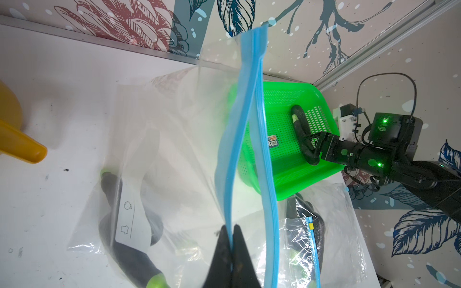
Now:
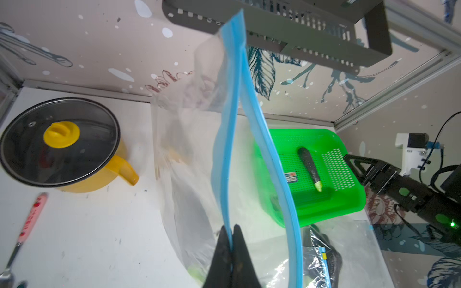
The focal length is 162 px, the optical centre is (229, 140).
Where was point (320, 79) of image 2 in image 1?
[307, 23]
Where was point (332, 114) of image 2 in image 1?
[312, 74]
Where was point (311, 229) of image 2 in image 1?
[296, 199]
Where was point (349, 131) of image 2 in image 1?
[328, 93]
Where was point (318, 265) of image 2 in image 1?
[304, 236]
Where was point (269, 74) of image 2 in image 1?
[247, 6]
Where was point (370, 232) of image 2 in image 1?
[346, 193]
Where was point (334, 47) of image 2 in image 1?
out of view
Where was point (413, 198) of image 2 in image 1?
moved
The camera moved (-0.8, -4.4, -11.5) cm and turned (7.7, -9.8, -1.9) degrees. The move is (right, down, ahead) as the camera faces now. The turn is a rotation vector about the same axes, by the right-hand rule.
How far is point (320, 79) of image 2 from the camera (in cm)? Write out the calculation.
Same point in image 1: (307, 23)
Lens distortion: small, but non-square pixels can throw off triangulation
Estimated depth ≈ 57.7 cm
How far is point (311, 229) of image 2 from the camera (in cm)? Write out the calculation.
Same point in image 1: (296, 199)
Lens distortion: small, but non-square pixels can throw off triangulation
Estimated depth ≈ 46.6 cm
